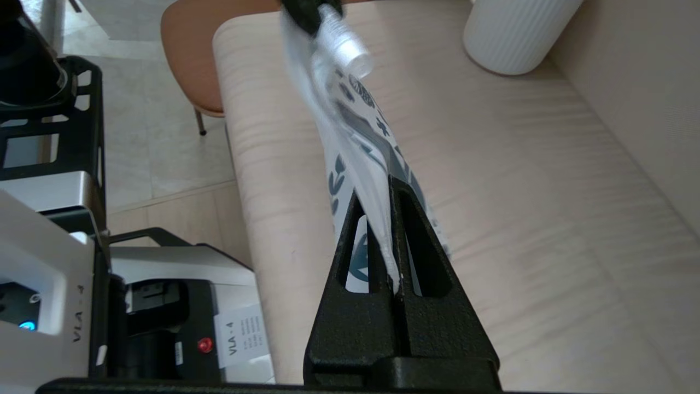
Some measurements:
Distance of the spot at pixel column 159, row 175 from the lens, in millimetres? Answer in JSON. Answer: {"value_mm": 1196}
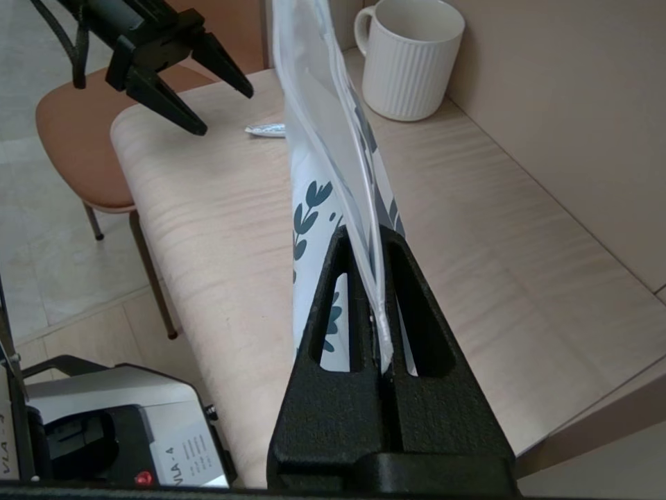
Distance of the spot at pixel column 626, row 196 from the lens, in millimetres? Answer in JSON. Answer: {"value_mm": 380}
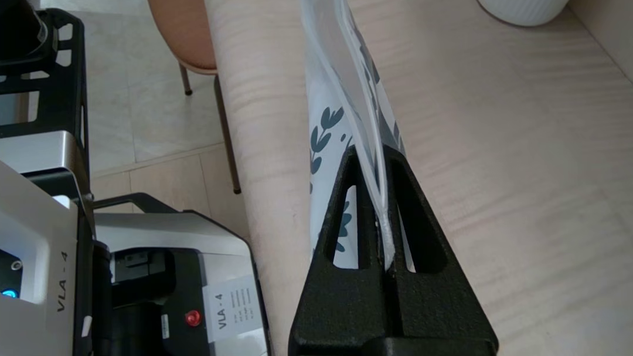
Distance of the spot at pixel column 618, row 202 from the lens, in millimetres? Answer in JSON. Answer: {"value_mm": 272}
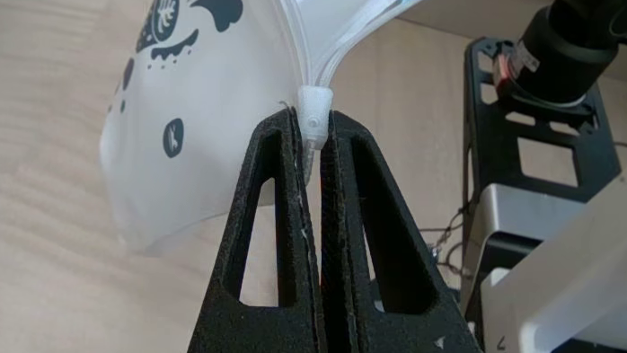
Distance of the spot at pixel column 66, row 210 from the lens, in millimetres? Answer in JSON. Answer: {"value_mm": 257}
